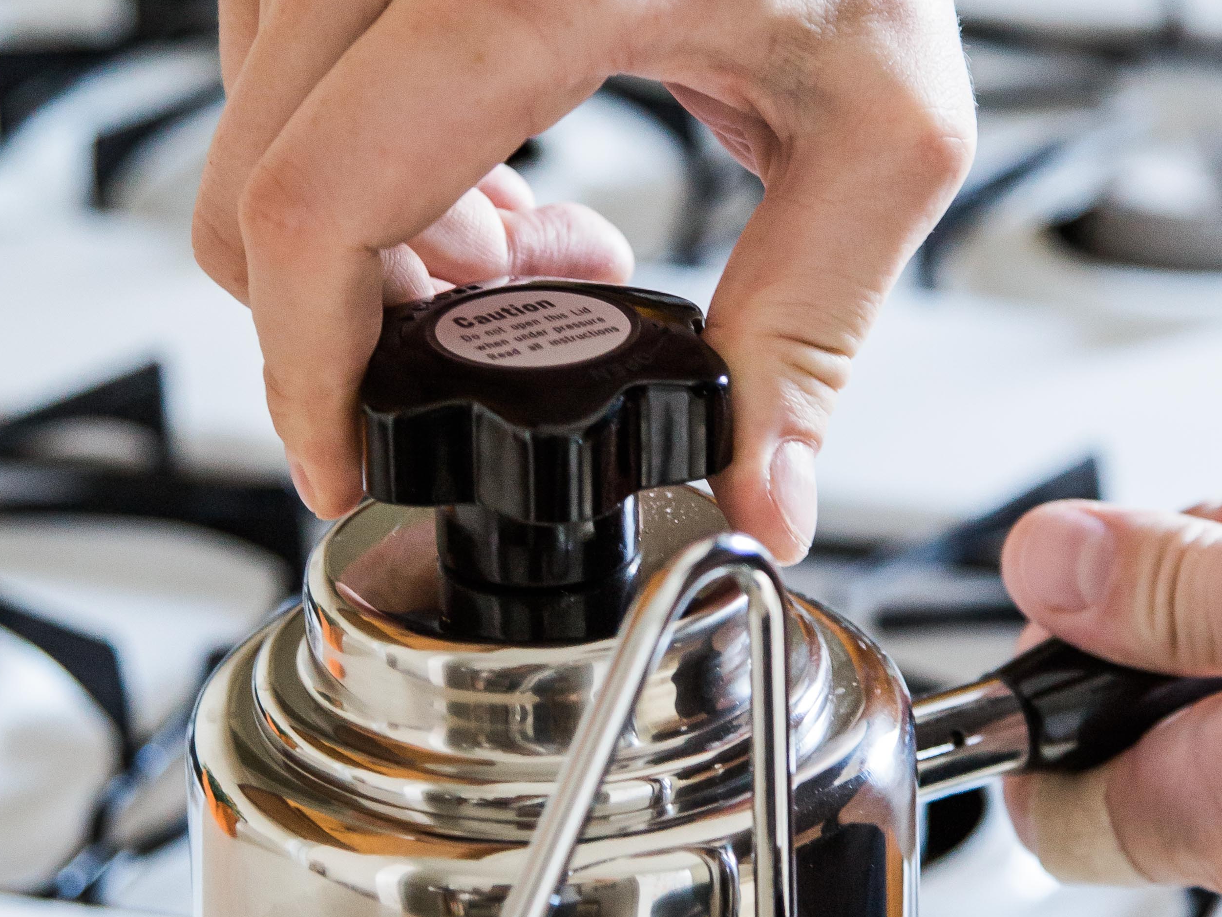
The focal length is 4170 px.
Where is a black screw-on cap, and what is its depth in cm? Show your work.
Pixel: (541, 439)
Edges: (450, 608), (630, 287)
Span in the image = √((630 − 450)² + (608 − 287)²) = 368 px
True span ≈ 5.4 cm
Depth = focal length × true span ÷ span in the image = 4170 × 5.4 ÷ 368 = 61.2 cm
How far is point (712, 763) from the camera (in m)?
0.61
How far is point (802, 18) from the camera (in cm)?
67.2
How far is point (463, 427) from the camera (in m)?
0.60
